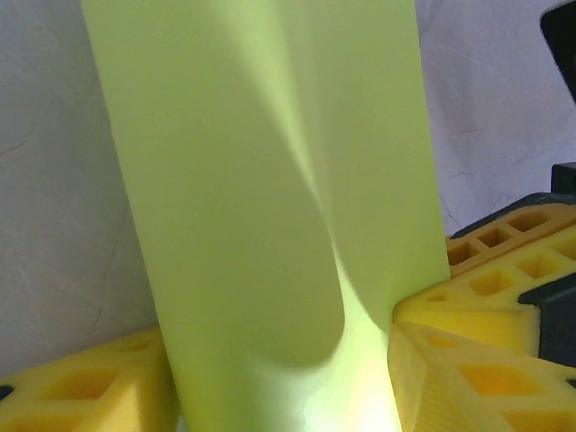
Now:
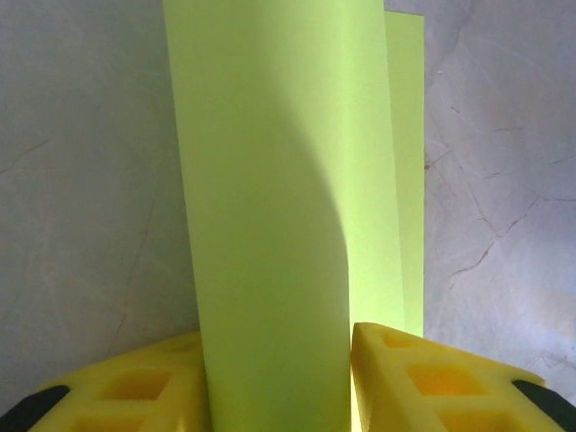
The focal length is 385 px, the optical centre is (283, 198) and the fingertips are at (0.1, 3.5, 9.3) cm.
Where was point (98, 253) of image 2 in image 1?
[74, 250]
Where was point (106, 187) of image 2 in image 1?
[81, 186]
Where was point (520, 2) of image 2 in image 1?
[477, 11]
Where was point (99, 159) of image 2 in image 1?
[74, 160]
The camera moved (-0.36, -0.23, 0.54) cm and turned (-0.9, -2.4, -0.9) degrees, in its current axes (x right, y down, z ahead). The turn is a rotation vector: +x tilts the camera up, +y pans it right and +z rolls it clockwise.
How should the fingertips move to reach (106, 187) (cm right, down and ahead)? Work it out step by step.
Match in image 1: (81, 186)
Lens distortion: small
Without the rotation = (81, 186) rotated by (0.9, 2.4, 0.9) degrees = (101, 177)
Parallax in y = 177 - 187 = -10 px
Pixels from centre = 177 - 198 = -21 px
Depth = (focal length * move down - pixels from centre * move ahead) / parallax = (385 * (-0.23) - (-21) * 0.54) / (-10) = (-88.55 - (-11.34)) / (-10) = -77.21 / (-10) = 7.7 cm
Right of the camera = (x - centre x) * depth / focal length = (106 - 283) * 7.7 / 385 = -3.5 cm
Down from the camera = (y - centre y) * depth / focal length = (187 - 198) * 7.7 / 385 = -0.2 cm
Offset = (right, down, depth) - fingertips = (-3.5, -0.2, 7.7) - (0.1, 3.5, 9.3) = (-3.6, -3.7, -1.6) cm
Would the fingertips close on that exact spot? no
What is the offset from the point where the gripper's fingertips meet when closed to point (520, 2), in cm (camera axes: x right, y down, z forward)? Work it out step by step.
Match in image 1: (477, 11)
Lens distortion: small
Without the rotation = (477, 11) rotated by (0.9, 2.4, 0.9) degrees = (502, 2)
Parallax in x = 502 - 520 = -18 px
Pixels from centre = 502 - 283 = 219 px
Depth = (focal length * move right - pixels from centre * move ahead) / parallax = (385 * (-0.36) - 219 * 0.54) / (-18) = (-138.6 - 118.26) / (-18) = -256.86 / (-18) = 14.3 cm
Right of the camera ≈ 8.9 cm
Down from the camera ≈ -7.4 cm
Offset = (right, down, depth) - fingertips = (8.9, -7.4, 14.3) - (0.1, 3.5, 9.3) = (8.8, -10.9, 5.0) cm
Would the fingertips close on that exact spot? no
